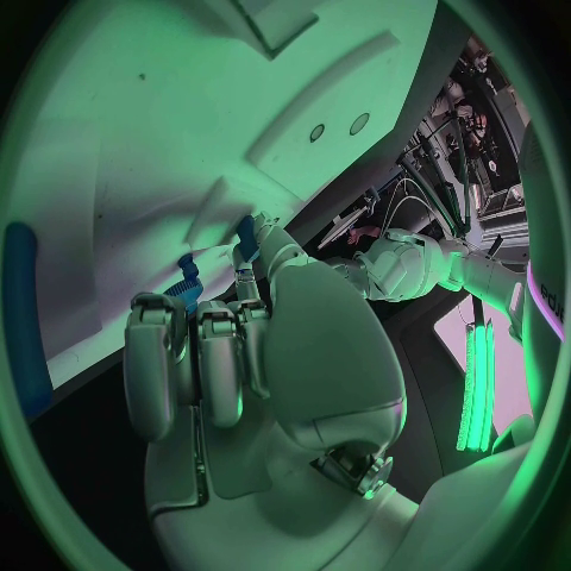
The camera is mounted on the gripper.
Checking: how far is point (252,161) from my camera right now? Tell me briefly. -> Approximately 83 mm.
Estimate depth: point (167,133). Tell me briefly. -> 41 mm, roughly.
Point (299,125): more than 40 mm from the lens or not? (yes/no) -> Yes.
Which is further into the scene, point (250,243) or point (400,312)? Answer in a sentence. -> Point (400,312) is the more distant one.
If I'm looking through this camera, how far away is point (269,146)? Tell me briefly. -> Looks like 78 mm.
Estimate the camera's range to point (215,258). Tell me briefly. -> Depth: 171 mm.
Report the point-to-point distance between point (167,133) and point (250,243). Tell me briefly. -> Approximately 87 mm.
